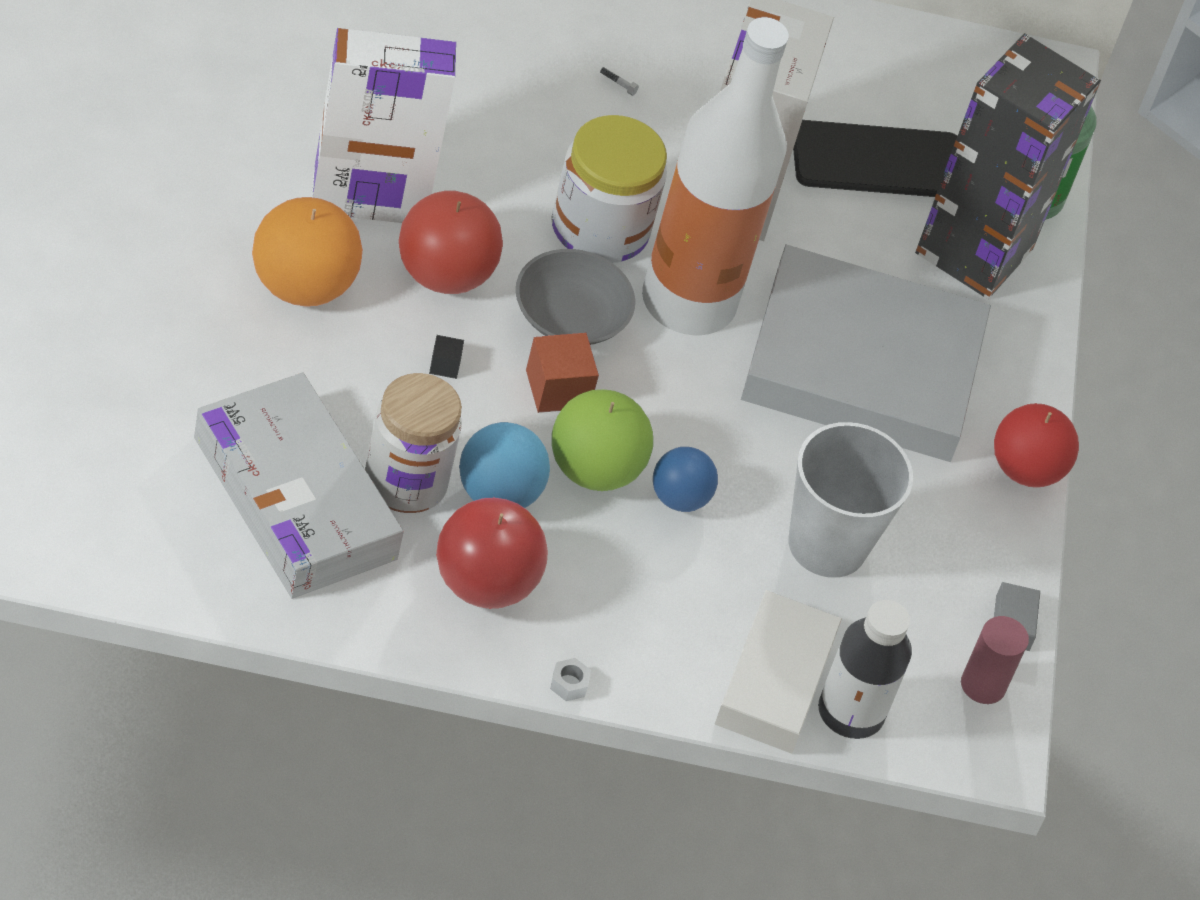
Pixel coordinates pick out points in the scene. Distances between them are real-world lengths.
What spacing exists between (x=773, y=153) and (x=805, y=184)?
255mm

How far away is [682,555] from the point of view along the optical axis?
277.3 centimetres

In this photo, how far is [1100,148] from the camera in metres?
4.295

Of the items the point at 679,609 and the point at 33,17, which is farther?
the point at 33,17

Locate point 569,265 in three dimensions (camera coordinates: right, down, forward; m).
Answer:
(-0.024, -0.143, 2.905)

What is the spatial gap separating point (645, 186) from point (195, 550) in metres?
0.457

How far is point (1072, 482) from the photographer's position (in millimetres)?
3989

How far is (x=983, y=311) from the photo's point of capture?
2923mm

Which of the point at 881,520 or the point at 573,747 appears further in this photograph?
the point at 573,747

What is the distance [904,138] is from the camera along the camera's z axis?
10.025 feet

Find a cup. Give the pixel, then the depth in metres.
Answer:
(845, 496), 2.801 metres

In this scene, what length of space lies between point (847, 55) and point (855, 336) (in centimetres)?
33.1

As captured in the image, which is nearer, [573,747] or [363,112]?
[363,112]

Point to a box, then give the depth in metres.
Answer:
(298,484), 2.706 metres

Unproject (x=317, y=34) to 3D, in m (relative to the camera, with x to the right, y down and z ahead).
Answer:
(-0.228, -0.336, 3.027)

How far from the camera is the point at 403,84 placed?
2.795 metres

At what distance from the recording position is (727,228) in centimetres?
280.2

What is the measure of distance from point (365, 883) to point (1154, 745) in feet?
2.726

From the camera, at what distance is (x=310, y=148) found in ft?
9.685
